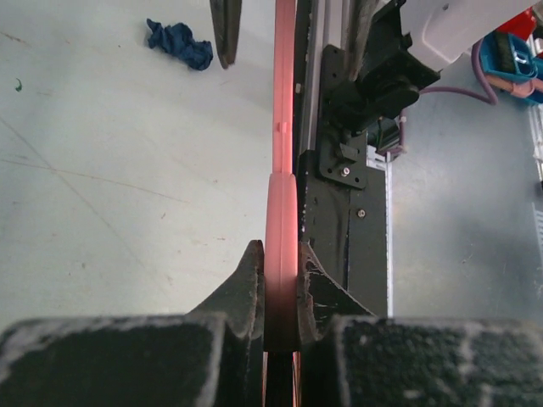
1. Please tell me the depth of the surface at (196, 85) as seen from the camera.
394 mm
2. I want to know how far the surface at (36, 119) is from the camera.
316 mm
3. Estimate the distance from the camera to the surface at (25, 215).
292 mm
4. I need to know which of the surface at (55, 88) and the surface at (321, 207) is farther from the camera.
the surface at (321, 207)
